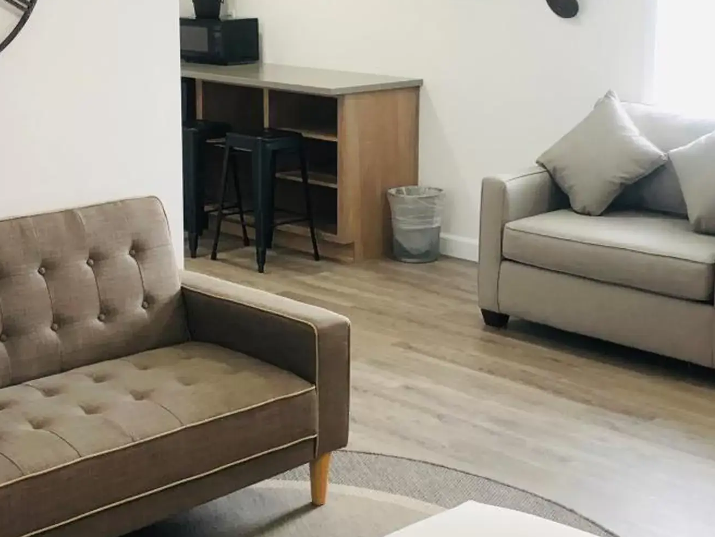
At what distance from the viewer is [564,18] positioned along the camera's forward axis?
5979mm

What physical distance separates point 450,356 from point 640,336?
0.73 meters

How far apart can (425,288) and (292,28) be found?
199 centimetres

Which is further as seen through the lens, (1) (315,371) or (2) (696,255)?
(2) (696,255)

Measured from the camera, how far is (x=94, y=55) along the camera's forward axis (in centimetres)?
388

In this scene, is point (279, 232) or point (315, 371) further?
point (279, 232)

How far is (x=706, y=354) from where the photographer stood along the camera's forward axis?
15.3ft

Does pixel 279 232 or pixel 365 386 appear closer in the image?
pixel 365 386

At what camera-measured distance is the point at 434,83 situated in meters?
6.58

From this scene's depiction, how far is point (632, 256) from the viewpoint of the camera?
15.7ft

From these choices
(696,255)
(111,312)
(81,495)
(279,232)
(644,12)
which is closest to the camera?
(81,495)

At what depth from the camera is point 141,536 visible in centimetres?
355

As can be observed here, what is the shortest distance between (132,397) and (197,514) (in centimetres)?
54

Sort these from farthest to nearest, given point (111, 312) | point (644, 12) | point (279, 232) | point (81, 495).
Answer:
point (279, 232)
point (644, 12)
point (111, 312)
point (81, 495)

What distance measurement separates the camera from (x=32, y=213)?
3.75 metres

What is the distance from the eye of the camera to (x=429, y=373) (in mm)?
4865

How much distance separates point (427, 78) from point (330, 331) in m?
3.34

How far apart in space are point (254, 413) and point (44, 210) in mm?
991

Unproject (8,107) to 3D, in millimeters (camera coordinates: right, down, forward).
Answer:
(-1003, -463, 3704)

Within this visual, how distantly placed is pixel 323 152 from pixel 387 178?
0.56 metres

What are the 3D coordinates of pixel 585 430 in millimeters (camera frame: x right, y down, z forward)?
(752, 535, 4306)

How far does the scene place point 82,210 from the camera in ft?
12.2

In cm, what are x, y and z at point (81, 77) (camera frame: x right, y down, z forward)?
(-83, -57, 386)
